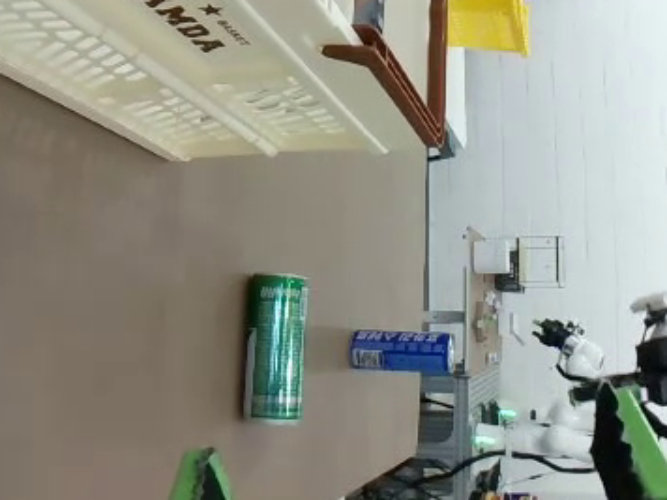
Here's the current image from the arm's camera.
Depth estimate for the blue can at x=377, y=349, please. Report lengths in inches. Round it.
Approximately 33 inches.
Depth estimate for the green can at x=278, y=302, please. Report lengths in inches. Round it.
Approximately 23 inches.
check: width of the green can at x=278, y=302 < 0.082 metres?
Yes.
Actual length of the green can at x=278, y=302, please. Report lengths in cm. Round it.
Approximately 13 centimetres.
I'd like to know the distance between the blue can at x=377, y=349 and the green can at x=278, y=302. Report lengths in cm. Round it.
Approximately 30 centimetres.
